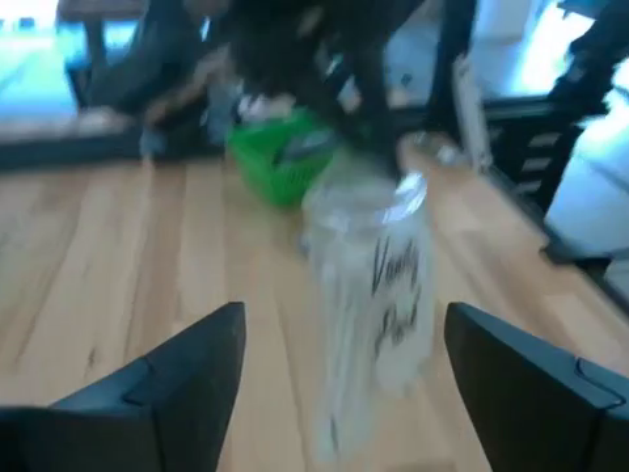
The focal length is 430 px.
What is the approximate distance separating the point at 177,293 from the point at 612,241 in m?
1.93

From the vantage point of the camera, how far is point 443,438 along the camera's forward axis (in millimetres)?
268

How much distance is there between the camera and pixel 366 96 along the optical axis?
0.551 ft

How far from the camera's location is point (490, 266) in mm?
397

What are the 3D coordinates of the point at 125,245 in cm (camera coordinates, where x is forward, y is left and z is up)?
(42.8, 19.2, -1.0)

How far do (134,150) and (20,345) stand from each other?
31.0cm

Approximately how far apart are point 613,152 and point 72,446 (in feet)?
9.54

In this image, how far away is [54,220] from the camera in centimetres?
46.3

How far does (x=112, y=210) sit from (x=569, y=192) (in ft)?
7.08

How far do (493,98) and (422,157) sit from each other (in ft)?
0.70

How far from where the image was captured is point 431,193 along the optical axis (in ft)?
1.64

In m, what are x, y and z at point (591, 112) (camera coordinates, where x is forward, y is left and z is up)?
(0.654, -0.430, 0.192)

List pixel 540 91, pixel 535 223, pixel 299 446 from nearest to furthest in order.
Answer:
pixel 299 446 → pixel 535 223 → pixel 540 91

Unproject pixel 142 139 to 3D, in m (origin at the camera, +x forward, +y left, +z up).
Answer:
(0.572, 0.233, 0.130)

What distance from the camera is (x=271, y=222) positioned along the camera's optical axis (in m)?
0.46

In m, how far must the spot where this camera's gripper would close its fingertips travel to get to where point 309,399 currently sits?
0.20

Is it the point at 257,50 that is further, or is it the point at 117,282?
the point at 117,282

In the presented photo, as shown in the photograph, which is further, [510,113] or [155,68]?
[510,113]

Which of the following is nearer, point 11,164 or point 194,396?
point 194,396

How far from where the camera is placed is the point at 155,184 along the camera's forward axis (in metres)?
0.52

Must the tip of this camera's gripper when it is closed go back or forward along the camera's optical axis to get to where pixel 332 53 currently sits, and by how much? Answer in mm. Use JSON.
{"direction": "forward", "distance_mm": 60}

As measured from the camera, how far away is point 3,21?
358.2 centimetres

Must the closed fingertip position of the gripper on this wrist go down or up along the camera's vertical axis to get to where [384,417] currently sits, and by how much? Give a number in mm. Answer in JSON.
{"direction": "down", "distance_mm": 101}

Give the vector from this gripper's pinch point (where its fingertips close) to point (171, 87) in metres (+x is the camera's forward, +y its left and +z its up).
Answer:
(0.068, 0.070, 0.082)

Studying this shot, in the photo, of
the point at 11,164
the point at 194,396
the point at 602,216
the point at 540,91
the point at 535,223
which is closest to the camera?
the point at 194,396

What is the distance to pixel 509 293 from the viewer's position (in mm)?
370

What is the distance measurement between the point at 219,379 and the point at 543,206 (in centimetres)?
77.9
